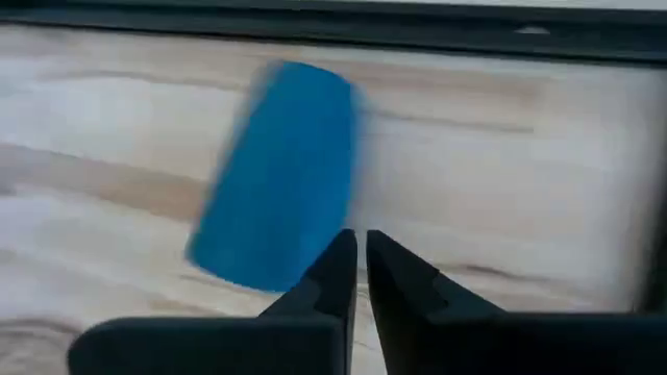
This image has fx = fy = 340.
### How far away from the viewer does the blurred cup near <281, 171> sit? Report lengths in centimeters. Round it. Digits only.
16

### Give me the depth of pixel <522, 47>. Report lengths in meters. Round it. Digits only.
0.17

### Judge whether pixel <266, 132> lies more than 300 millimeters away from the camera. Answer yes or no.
No

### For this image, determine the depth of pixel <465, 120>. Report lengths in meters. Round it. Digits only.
0.19

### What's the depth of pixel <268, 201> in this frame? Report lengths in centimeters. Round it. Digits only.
16

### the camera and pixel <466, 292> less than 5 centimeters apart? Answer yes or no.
No

